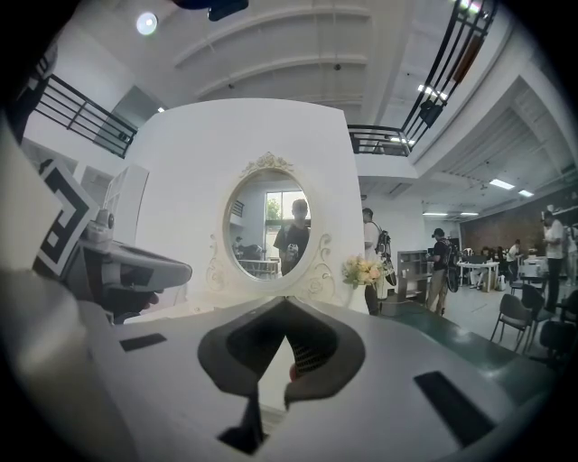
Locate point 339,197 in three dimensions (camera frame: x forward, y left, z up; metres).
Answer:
(0.621, -0.242, 0.153)

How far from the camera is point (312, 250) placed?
576 millimetres

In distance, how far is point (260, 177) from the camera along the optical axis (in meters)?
0.726

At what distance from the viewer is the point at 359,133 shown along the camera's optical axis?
2372 mm

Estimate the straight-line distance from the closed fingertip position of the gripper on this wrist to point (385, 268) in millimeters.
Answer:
507

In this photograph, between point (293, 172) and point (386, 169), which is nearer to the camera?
point (293, 172)

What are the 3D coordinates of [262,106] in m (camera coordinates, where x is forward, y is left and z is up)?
(0.815, 0.195, 0.918)

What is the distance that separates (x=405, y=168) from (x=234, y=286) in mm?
3040

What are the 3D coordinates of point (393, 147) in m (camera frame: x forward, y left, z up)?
(2.183, -2.185, 1.702)

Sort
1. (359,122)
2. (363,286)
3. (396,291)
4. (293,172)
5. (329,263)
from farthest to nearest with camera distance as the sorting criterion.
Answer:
(359,122)
(396,291)
(293,172)
(329,263)
(363,286)

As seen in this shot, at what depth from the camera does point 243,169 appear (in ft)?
2.345

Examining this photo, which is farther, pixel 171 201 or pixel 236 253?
pixel 171 201

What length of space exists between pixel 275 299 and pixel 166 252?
3.533ft

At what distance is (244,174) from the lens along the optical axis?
0.704 m

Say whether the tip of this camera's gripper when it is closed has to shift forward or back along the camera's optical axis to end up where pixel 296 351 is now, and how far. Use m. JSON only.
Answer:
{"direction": "back", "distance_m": 0.024}

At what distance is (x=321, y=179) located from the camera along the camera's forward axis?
641 millimetres

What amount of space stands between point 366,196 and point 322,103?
11.025ft

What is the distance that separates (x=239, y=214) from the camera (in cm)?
73.0

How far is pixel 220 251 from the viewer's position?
66.8cm

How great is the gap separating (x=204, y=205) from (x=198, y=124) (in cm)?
92.3

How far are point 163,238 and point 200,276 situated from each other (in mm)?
466

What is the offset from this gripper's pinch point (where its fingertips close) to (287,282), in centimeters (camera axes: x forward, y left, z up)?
(46.9, -0.4, -18.3)

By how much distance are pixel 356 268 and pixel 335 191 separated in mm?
364

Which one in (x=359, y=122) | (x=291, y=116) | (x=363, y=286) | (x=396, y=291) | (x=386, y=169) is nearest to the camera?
(x=363, y=286)

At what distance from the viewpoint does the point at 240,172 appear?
2.342 ft

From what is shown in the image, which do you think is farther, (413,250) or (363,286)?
(413,250)

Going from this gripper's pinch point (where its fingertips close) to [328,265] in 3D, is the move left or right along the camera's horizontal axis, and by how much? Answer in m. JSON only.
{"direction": "right", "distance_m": 0.178}
